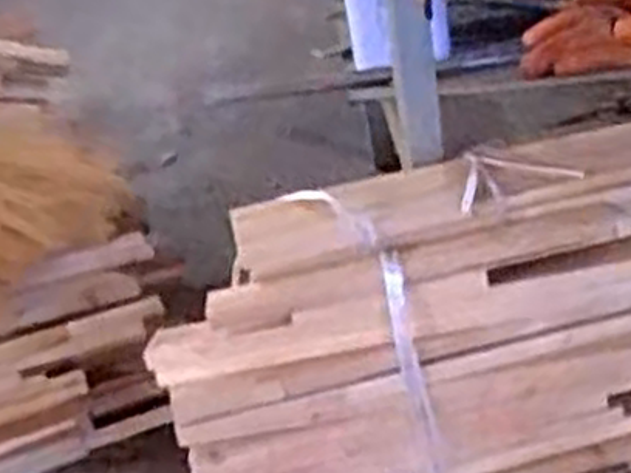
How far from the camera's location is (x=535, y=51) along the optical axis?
46.42 inches

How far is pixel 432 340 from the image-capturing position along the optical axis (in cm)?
97.1

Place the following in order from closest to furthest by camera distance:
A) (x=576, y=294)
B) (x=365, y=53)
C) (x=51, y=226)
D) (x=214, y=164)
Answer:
1. (x=576, y=294)
2. (x=51, y=226)
3. (x=365, y=53)
4. (x=214, y=164)

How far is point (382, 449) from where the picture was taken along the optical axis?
98.5 centimetres

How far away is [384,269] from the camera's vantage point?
3.181 ft

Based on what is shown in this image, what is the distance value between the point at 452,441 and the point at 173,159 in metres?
0.998

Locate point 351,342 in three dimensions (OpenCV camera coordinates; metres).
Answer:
(0.032, 0.093, 0.970)

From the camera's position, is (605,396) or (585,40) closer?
(605,396)

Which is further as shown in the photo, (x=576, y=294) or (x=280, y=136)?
(x=280, y=136)

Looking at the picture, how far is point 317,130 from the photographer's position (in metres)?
1.877

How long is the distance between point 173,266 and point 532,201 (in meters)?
0.430

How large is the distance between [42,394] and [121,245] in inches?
7.15

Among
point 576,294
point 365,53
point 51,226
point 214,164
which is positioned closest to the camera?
point 576,294

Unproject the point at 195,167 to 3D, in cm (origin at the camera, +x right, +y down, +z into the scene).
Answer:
(-19.6, -11.3, 186.6)

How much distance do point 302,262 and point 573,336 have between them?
0.836 ft

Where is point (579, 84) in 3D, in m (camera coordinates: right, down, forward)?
(0.274, -0.159, 1.137)

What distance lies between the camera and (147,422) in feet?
3.904

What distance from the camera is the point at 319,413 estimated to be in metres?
0.976

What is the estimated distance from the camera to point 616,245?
3.134 feet

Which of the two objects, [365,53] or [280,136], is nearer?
[365,53]

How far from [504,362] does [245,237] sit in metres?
0.265

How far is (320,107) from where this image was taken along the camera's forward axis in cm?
187.3

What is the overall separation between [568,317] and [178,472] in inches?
19.41
